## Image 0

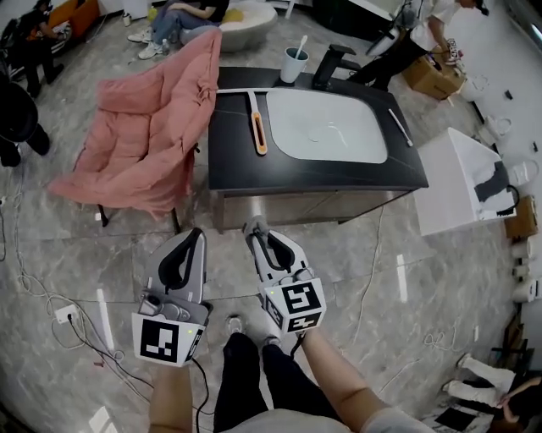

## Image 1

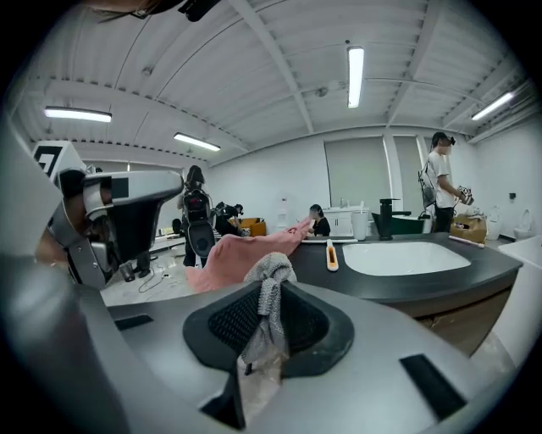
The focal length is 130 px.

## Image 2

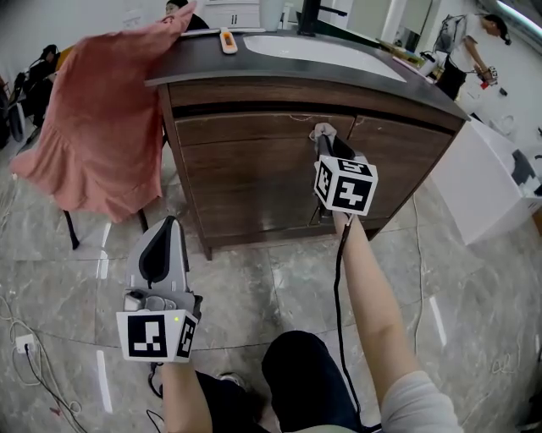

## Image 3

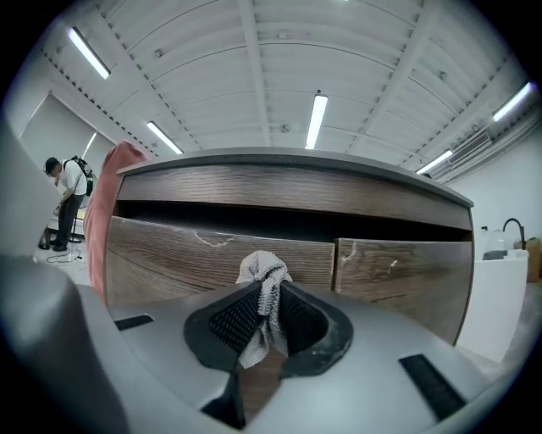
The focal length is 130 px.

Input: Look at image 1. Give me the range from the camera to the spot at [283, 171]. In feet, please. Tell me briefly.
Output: It's about 10.9 feet away.
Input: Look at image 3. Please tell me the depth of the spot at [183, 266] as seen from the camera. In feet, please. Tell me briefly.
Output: About 0.4 feet from the camera.
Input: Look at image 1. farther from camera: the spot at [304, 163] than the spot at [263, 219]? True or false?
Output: false
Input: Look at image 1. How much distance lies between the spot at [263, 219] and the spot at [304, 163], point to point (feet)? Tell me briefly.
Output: Estimated: 6.2 feet.
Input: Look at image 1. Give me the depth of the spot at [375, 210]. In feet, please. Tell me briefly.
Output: Close to 8.5 feet.
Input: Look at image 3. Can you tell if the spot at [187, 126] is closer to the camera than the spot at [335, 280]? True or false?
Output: false
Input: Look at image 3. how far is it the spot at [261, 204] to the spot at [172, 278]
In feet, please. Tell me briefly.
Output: I'd say 0.4 feet.
